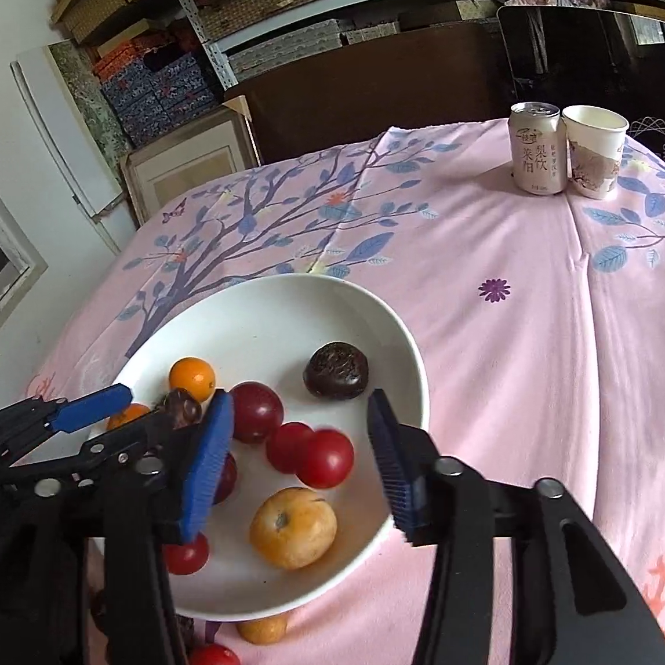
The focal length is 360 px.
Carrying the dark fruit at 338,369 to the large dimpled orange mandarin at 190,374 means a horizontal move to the left in the frame.
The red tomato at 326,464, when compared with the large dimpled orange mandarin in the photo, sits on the right.
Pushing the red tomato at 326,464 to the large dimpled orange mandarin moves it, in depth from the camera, farther
